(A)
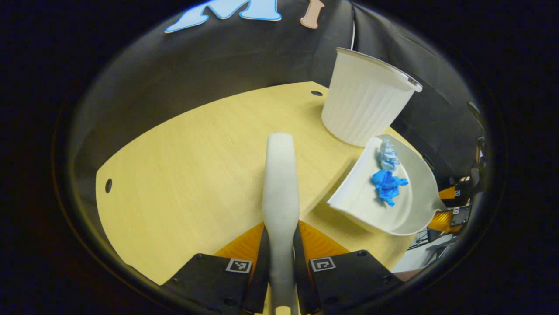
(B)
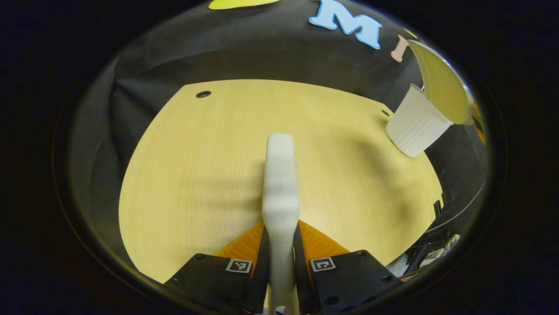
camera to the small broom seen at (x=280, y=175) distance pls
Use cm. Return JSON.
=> {"answer_cm": 14.3}
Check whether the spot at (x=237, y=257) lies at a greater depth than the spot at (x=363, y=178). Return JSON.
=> {"answer": false}
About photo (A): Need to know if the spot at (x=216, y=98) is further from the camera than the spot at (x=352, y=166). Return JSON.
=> {"answer": true}
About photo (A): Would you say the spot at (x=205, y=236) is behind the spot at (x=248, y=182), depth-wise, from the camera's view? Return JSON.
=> {"answer": false}
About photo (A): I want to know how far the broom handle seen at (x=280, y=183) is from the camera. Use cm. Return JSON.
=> {"answer_cm": 13.8}
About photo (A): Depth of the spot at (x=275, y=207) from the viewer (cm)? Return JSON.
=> {"answer_cm": 12.7}
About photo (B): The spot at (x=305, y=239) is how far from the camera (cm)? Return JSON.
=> {"answer_cm": 10.9}
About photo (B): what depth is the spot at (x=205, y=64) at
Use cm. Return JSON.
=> {"answer_cm": 36.6}
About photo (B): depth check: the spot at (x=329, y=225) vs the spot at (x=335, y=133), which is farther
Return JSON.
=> {"answer": "spot at (x=335, y=133)"}
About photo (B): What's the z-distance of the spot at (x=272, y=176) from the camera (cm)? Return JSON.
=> {"answer_cm": 14.2}
